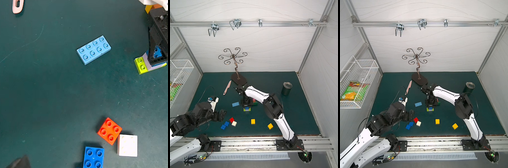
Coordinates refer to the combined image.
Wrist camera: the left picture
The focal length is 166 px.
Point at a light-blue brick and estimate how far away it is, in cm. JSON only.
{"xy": [93, 49], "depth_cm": 32.7}
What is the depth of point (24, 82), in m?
0.298
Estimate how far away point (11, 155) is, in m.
0.265
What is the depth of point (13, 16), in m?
0.329
